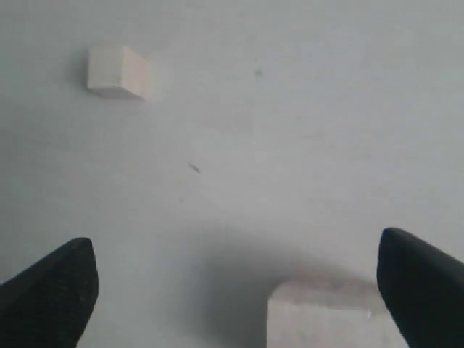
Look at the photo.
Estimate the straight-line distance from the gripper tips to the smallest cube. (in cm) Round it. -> 28 centimeters
